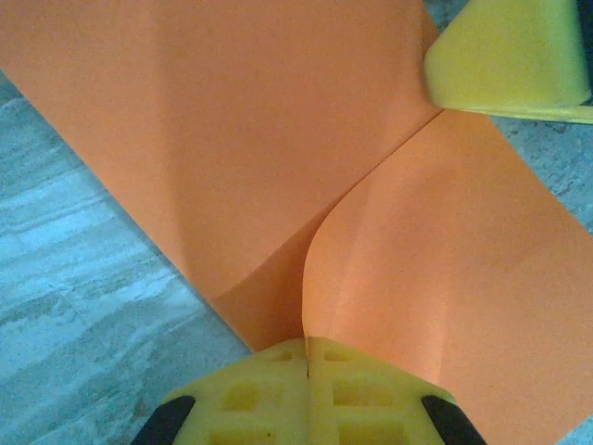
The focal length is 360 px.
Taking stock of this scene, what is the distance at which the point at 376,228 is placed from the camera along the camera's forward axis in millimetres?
96

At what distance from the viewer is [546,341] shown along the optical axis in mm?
110

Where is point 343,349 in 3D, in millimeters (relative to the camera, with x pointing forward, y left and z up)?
(82, -10, -29)

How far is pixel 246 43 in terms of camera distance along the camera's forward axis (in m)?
0.086

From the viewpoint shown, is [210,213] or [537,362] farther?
[537,362]

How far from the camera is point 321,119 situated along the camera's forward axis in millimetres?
93

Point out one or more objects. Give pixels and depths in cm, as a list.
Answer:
- sheet (260, 139): 8.8 cm

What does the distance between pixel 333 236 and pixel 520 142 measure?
7.2 cm

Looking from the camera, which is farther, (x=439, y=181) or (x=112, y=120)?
(x=439, y=181)

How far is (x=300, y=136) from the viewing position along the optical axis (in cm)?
9.1

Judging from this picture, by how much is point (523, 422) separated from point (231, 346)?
90 millimetres

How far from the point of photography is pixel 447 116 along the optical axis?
103 millimetres

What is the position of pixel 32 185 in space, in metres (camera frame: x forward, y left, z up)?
(0.073, 0.055, 0.008)

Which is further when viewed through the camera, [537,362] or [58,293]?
[537,362]

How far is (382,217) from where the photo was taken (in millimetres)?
96

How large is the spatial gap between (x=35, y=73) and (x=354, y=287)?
0.085 meters

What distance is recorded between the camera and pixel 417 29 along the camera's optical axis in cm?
10.1

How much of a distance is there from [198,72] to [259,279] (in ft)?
0.165
